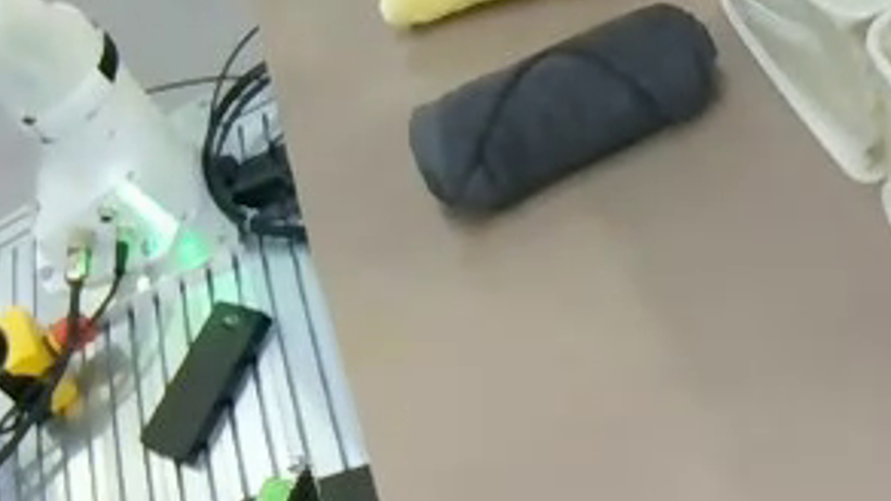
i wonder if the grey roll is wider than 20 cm No.
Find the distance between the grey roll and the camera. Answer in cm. 71.3 cm.
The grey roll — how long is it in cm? 20.8 cm.
